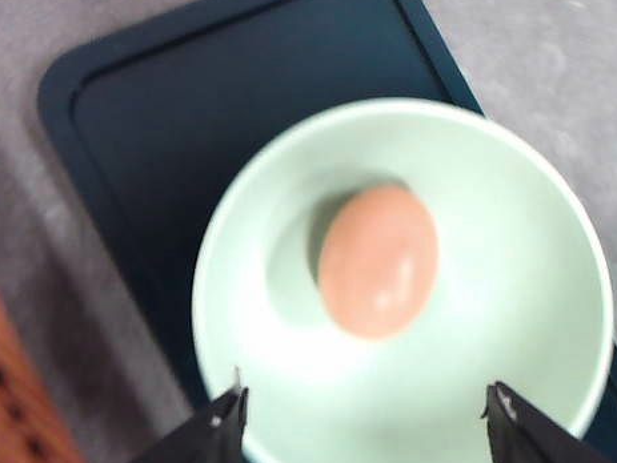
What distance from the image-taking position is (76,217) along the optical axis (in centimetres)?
24.5

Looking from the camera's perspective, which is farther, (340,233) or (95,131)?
(95,131)

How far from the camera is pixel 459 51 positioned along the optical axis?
27.4 cm

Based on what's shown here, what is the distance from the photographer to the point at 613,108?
10.80 inches

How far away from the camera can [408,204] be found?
8.96 inches

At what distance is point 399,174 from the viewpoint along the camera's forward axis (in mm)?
232

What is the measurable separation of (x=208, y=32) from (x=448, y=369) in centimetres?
17.1

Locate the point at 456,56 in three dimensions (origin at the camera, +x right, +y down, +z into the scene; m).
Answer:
(0.067, -0.080, 0.273)

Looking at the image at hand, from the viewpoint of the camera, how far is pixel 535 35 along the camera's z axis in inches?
10.96

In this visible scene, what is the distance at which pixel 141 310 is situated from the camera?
0.24 metres

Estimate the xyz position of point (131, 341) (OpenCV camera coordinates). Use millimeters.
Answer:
(-67, 42, 237)

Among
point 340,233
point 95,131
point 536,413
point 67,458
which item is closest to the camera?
point 536,413

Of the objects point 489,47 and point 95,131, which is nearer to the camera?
point 95,131

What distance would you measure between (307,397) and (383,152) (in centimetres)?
9.5

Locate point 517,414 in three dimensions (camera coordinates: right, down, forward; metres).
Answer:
(0.038, 0.034, 0.107)

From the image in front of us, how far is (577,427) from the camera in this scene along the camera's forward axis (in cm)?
19.1

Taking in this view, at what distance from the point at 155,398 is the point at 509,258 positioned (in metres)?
0.15

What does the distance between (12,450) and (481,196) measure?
0.564 feet

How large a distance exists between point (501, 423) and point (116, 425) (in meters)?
0.17

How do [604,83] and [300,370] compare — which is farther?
[604,83]

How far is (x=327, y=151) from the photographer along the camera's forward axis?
0.21 m

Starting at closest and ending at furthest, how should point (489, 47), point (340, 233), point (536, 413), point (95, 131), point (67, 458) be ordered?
point (536, 413), point (67, 458), point (340, 233), point (95, 131), point (489, 47)

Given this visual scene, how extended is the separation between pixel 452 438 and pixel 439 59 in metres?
0.16
